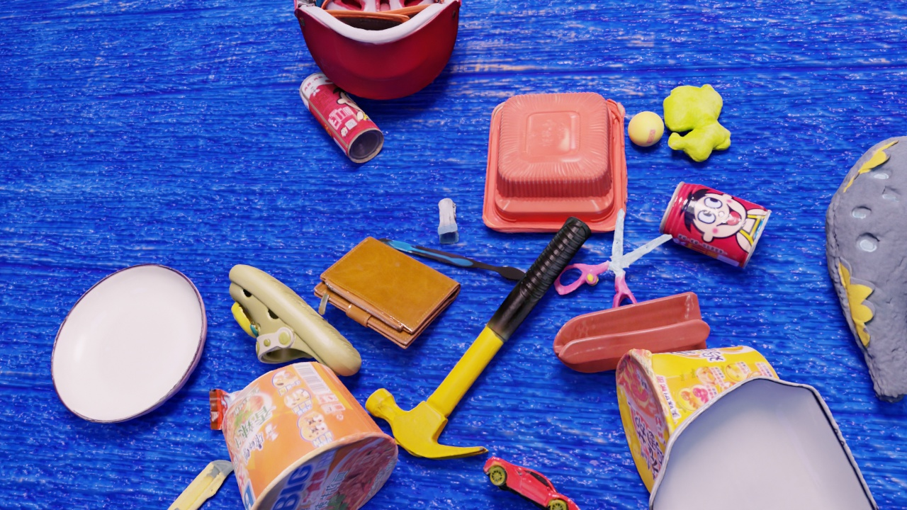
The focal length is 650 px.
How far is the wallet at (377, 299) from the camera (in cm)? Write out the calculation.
Edge pixels: (326, 269), (430, 322)
Physical size across the line of sight ≈ 13.0 cm
Size in pixels = √((430 − 326)² + (322 − 269)²) = 117 px
Depth = focal length × physical size / size in pixels = 650 × 13.0 / 117 = 72.2 cm
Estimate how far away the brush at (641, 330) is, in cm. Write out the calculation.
Edge pixels: (554, 352), (701, 319)
Physical size across the line of sight ≈ 14.8 cm
Size in pixels = √((701 − 554)² + (352 − 319)²) = 151 px
Depth = focal length × physical size / size in pixels = 650 × 14.8 / 151 = 63.7 cm
